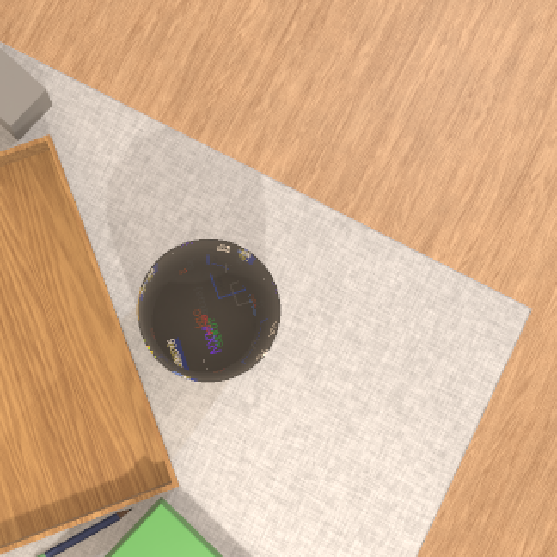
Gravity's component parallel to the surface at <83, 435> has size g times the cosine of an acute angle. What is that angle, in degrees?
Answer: 90 degrees
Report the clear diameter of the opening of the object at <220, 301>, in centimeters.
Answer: 12 centimetres
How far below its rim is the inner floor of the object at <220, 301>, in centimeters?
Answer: 10 centimetres
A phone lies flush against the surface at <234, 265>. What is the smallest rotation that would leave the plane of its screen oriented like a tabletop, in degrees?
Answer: 82 degrees
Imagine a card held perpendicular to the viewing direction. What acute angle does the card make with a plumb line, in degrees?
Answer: 80 degrees
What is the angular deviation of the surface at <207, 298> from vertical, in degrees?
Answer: 90 degrees
